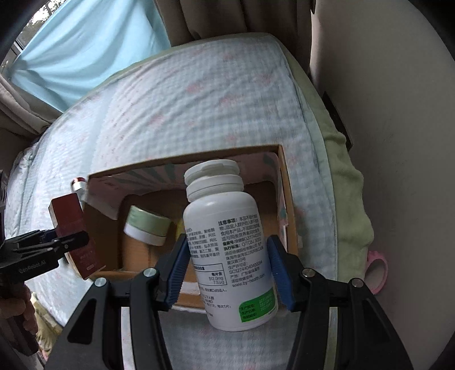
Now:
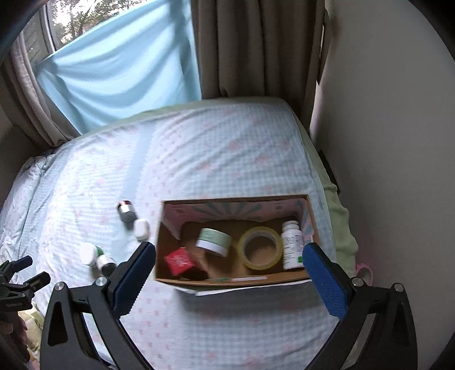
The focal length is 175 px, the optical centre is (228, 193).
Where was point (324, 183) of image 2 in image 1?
[326, 130]
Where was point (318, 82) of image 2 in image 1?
[312, 11]
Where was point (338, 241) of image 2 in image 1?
[344, 225]
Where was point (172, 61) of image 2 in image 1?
[137, 17]
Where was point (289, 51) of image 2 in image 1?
out of view
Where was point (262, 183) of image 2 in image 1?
[225, 131]
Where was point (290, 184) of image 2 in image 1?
[268, 131]
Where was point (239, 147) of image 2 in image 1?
[200, 89]
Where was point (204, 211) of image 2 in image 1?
[134, 182]
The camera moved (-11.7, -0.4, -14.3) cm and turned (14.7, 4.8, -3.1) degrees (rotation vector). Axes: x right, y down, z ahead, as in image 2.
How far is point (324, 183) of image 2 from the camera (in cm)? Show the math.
Match in image 1: (326, 130)
Lens distortion: too large to triangulate
Estimated depth ≈ 44.3 cm
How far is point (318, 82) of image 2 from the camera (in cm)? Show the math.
Match in image 1: (312, 11)
Lens distortion: too large to triangulate
Estimated depth ≈ 61.3 cm
